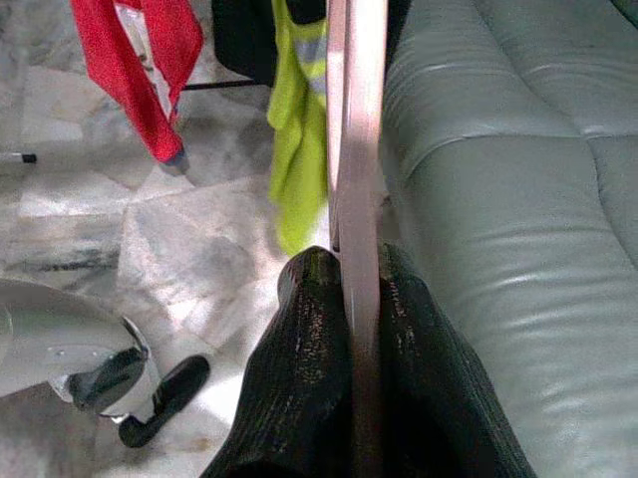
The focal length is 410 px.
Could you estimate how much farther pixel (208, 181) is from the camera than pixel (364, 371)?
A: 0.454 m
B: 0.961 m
B
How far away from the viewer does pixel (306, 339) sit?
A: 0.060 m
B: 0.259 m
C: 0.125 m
A
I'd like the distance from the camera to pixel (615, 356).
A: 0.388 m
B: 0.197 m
A
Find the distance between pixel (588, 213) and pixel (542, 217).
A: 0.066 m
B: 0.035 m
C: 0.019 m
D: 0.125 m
A
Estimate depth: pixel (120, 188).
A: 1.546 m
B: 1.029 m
B
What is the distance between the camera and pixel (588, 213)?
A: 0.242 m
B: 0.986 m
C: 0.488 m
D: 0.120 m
C
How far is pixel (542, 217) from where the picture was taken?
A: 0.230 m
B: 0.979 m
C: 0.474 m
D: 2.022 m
C
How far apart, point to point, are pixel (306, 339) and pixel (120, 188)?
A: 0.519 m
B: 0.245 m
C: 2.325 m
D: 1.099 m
D
